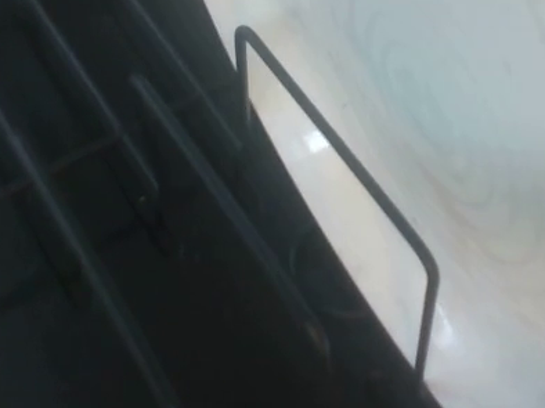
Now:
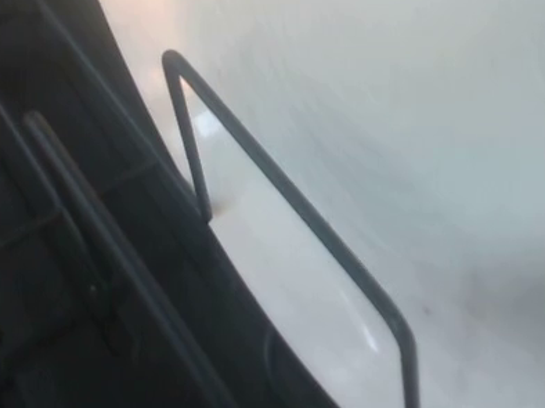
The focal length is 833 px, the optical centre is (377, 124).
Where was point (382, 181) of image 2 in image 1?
[403, 137]
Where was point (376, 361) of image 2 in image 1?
[383, 272]
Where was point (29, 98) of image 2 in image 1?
[77, 27]
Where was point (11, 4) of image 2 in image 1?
out of view
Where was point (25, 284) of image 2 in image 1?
[86, 193]
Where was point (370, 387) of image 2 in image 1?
[376, 293]
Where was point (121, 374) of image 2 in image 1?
[170, 271]
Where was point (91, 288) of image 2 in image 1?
[142, 199]
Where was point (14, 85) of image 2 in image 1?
[62, 12]
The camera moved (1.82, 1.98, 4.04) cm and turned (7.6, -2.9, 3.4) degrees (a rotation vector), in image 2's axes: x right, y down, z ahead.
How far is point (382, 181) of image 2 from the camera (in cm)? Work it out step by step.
Same point in image 1: (403, 137)
Lens distortion: small
Without the rotation = (403, 137) rotated by (-7.6, 2.9, -3.4) degrees = (450, 246)
Disparity in x = 450 - 382 = 68 px
Pixels from centre = 450 - 377 = 73 px
Depth = (focal length * move right - pixels from centre * move ahead) / disparity = (833 * 1.82 - 73 * 4.04) / 68 = (1516.06 - 294.92) / 68 = 1221.14 / 68 = 18.0 cm
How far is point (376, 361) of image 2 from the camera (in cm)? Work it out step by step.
Same point in image 1: (383, 272)
Lens distortion: small
Without the rotation = (383, 272) rotated by (-7.6, 2.9, -3.4) degrees = (439, 388)
Disparity in x = 439 - 376 = 63 px
Pixels from centre = 439 - 377 = 62 px
Depth = (focal length * move right - pixels from centre * move ahead) / disparity = (833 * 1.82 - 62 * 4.04) / 63 = (1516.06 - 250.48) / 63 = 1265.58 / 63 = 20.1 cm
